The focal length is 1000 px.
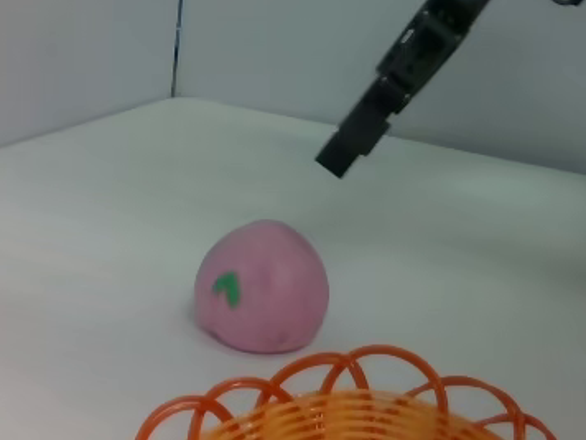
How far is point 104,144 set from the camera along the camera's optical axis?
2.367 ft

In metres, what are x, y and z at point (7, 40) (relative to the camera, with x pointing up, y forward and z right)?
(0.118, 0.659, -0.187)

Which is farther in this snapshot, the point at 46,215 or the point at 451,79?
the point at 451,79

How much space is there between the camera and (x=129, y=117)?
79.8 centimetres

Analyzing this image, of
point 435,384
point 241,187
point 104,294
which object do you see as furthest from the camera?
point 241,187

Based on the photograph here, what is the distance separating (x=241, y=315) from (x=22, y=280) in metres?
0.123

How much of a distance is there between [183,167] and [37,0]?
149mm

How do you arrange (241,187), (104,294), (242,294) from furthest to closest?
1. (241,187)
2. (104,294)
3. (242,294)

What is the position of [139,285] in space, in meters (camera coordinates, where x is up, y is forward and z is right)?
(-0.032, 0.496, -0.075)

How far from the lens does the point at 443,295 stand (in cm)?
52.5

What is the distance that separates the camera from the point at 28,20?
2.209 ft

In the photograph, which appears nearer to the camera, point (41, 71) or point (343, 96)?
point (41, 71)

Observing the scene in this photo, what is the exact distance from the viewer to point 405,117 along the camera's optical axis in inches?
32.43

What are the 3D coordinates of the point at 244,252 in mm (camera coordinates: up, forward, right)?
(-14, 435, -21)

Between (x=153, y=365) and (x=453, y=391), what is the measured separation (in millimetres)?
126

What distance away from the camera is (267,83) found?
850 millimetres

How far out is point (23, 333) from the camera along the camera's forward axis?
0.438 meters

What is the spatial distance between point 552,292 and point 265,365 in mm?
191

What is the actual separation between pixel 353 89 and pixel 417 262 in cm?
29.8

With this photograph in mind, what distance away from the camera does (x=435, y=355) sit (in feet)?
1.508

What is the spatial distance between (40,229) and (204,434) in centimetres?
26.4

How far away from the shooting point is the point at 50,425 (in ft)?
1.226

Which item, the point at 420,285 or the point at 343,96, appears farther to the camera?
the point at 343,96
